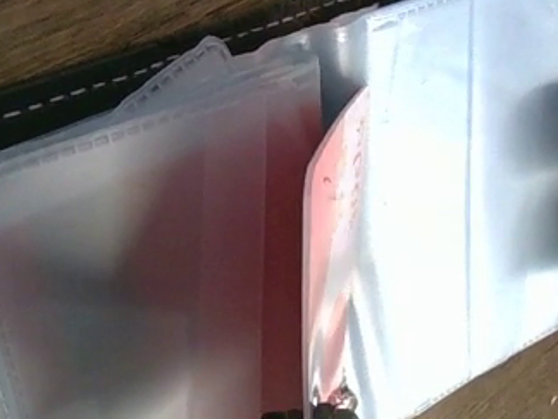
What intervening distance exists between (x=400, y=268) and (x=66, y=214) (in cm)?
7.2

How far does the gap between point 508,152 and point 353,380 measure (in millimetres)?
59

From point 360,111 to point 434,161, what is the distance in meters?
0.024

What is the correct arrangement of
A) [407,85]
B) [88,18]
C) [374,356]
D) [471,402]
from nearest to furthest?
[88,18] < [407,85] < [374,356] < [471,402]

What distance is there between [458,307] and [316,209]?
0.199 ft

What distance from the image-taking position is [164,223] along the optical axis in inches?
4.09

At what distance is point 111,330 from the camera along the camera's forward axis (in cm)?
10.6

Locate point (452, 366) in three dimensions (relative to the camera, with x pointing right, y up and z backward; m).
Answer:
(0.042, -0.038, -0.161)

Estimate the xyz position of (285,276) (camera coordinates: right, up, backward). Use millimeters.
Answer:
(1, -12, -120)

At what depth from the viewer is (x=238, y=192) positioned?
109mm

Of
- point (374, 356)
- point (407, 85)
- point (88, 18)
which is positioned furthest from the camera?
point (374, 356)

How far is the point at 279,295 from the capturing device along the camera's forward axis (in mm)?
119

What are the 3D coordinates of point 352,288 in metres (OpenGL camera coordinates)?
(0.015, -0.016, -0.134)

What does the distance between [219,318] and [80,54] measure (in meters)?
0.048

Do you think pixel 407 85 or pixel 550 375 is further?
pixel 550 375

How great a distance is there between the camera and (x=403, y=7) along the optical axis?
0.385 ft

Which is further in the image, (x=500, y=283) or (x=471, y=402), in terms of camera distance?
(x=471, y=402)

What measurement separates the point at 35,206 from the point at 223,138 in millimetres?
29

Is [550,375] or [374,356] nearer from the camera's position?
[374,356]

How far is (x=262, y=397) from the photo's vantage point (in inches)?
4.79

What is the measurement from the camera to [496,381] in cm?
19.0

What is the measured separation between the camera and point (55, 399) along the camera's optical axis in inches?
4.17

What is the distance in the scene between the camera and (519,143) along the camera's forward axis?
14.3 cm
